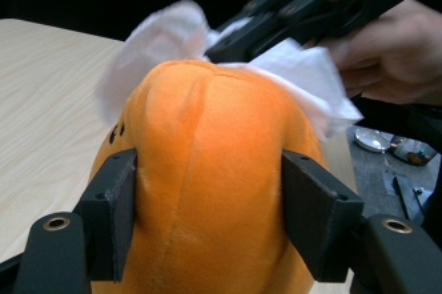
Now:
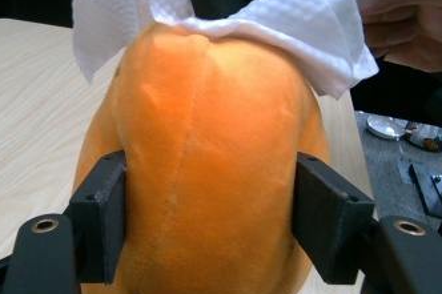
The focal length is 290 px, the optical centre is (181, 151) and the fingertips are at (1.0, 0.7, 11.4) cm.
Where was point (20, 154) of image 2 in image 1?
[38, 149]
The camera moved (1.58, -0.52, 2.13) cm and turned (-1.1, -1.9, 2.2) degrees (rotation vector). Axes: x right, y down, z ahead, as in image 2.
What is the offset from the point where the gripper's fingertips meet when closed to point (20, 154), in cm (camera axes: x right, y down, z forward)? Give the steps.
Match in image 1: (38, 149)
Lens distortion: small
Without the rotation = (38, 149) rotated by (1.1, 1.9, -2.2) degrees = (50, 149)
Disparity in x = 50 - 20 = 30 px
Pixels from centre = 50 - 181 = -131 px
Depth = (focal length × move right - pixels from centre × move ahead) / disparity = (290 × 1.58 - (-131) × 2.13) / 30 = (458.2 - (-279.03)) / 30 = 737.23 / 30 = 24.6 cm
Right of the camera = (x - centre x) × depth / focal length = (20 - 181) × 24.6 / 290 = -13.7 cm
Down from the camera = (y - centre y) × depth / focal length = (154 - 151) × 24.6 / 290 = 0.3 cm
Offset = (right, down, depth) - fingertips = (-13.7, 0.3, 24.6) - (1.0, 0.7, 11.4) = (-14.7, -0.4, 13.2) cm
Between the fingers? no
